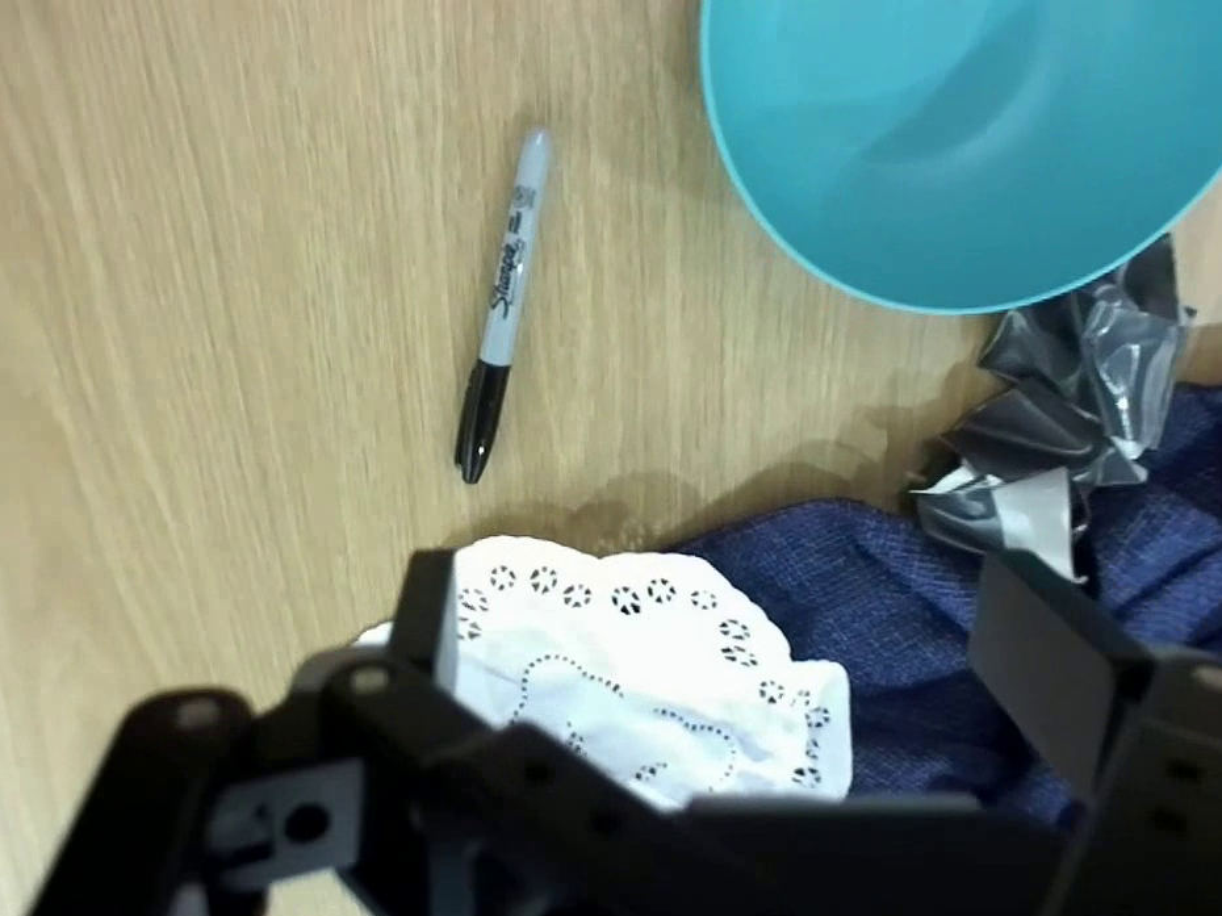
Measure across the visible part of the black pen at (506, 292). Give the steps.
Physical span ≈ 13.5 cm
Opposite edges: (465, 481), (543, 129)
Apparent span = √((543 − 465)² + (481 − 129)²) = 361 px
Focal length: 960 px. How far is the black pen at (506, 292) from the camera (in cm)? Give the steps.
Distance = focal length × physical span / apparent span = 960 × 13.5 / 361 = 35.9 cm
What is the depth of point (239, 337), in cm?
36.4
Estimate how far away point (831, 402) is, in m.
0.39
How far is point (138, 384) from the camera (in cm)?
36.9
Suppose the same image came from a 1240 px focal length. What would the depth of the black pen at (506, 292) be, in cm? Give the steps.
Distance = focal length × physical span / apparent span = 1240 × 13.5 / 361 = 46.4 cm
